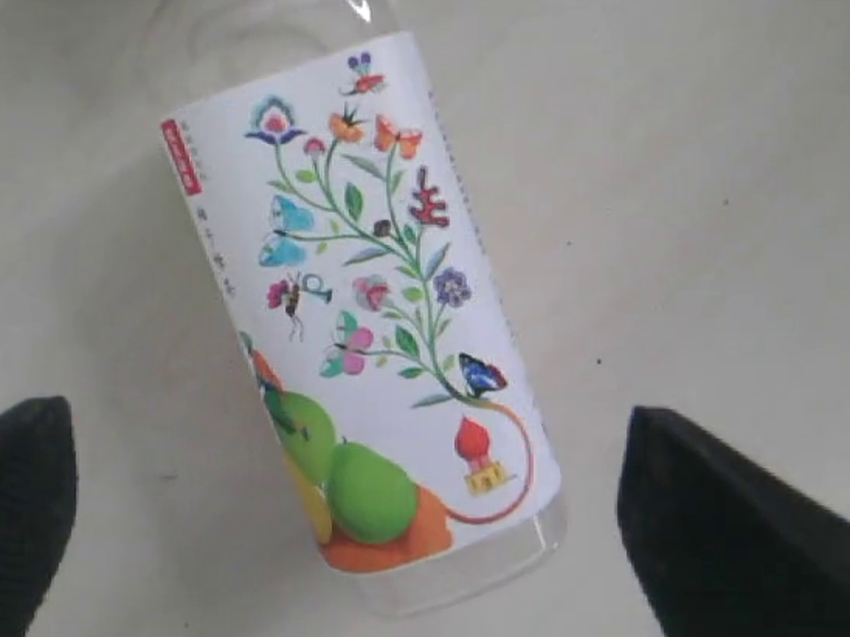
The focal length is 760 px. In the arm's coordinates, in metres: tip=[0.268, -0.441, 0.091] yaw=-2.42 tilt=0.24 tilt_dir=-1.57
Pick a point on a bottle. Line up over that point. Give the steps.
Bottle: at (303, 141)
Where the gripper would land: (330, 381)
Error right in the image: about -0.004 m
Error up in the image: about 0.048 m
Image right, in the arm's axes = (cos(yaw), sin(yaw)) = (cos(-2.42), sin(-2.42)) = (-0.751, -0.661)
Image up, in the arm's axes = (-sin(yaw), cos(yaw)) = (0.661, -0.751)
Move = error right * image right + error up * image up = -0.004 * (-0.751, -0.661) + 0.048 * (0.661, -0.751) = (0.035, -0.033) m
New position = tip + move = (0.268, -0.441) + (0.035, -0.033) = (0.303, -0.474) m
Length of the move = sqrt(0.035^2 + (-0.033)^2) = 0.048 m
Lined up already (within 0.02 m)? 0.048 >= 0.02, so no
